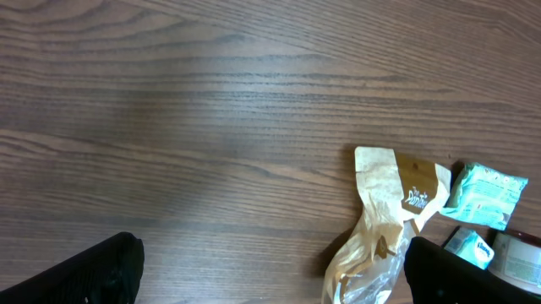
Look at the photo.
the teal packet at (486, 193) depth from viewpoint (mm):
339
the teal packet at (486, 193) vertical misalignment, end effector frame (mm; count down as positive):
123
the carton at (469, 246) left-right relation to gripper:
right
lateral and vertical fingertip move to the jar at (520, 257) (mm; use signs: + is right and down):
[317, 199]
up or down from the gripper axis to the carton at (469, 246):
down
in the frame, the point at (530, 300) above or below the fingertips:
below
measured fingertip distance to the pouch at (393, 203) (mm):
218
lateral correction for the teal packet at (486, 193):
right
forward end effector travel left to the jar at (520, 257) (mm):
182
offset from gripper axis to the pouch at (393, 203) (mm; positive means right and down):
[123, 94]
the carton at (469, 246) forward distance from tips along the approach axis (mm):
192
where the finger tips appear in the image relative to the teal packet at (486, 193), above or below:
below
